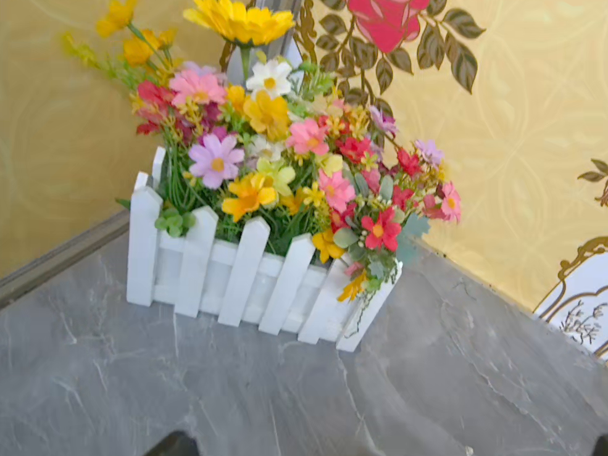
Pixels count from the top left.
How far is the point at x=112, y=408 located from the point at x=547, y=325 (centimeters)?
52.0cm.
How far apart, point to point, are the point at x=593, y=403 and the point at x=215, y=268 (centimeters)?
44.7cm.
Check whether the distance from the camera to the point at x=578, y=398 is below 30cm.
No.
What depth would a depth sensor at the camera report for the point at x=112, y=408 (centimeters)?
32.1cm.
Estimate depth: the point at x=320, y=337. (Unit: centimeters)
40.0cm.
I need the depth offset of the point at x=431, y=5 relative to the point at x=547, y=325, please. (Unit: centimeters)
-9.4cm.
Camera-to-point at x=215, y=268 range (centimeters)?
34.7cm.
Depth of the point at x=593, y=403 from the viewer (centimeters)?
43.3cm.
